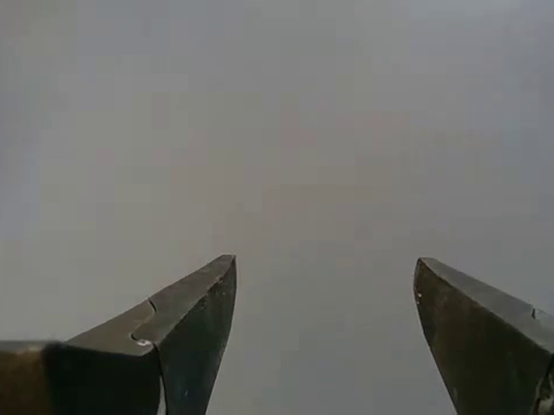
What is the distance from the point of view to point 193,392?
0.076m

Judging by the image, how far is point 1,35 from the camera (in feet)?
0.731

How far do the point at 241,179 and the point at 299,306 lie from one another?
0.071 meters

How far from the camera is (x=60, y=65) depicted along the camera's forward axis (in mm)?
216

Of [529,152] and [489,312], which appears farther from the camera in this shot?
[529,152]

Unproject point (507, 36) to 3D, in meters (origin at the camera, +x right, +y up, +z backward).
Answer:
(0.128, 0.096, -0.205)

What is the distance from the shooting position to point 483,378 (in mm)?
70

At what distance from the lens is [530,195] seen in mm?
185

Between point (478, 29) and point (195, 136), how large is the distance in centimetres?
16.8

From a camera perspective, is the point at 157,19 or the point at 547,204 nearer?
the point at 547,204

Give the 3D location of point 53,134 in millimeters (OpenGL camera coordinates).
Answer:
(-123, 40, -207)

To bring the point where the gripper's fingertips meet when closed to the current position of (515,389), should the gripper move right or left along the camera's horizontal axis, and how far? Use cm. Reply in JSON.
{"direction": "right", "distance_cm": 2.8}

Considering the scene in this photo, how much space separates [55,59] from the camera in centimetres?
21.7

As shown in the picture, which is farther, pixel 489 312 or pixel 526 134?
pixel 526 134

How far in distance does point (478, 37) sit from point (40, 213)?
25.6 cm

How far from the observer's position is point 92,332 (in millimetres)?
64

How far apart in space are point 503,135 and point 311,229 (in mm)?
113

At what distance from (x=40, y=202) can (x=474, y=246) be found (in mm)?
224

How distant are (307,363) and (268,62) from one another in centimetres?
15.9

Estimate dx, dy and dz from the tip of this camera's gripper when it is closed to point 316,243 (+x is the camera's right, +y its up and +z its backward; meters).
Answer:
(0.008, 0.002, -0.077)

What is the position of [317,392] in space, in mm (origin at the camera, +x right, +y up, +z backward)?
(19, -86, -171)

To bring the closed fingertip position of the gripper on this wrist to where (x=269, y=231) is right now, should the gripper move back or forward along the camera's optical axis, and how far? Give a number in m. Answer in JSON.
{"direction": "forward", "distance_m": 0.080}

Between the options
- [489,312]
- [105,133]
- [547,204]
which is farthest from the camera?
[105,133]

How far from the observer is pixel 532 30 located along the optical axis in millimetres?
205

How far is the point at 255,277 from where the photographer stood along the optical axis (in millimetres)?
184

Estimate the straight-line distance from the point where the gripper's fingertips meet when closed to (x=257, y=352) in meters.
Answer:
0.086

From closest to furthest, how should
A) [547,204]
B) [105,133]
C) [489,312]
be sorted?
[489,312] → [547,204] → [105,133]
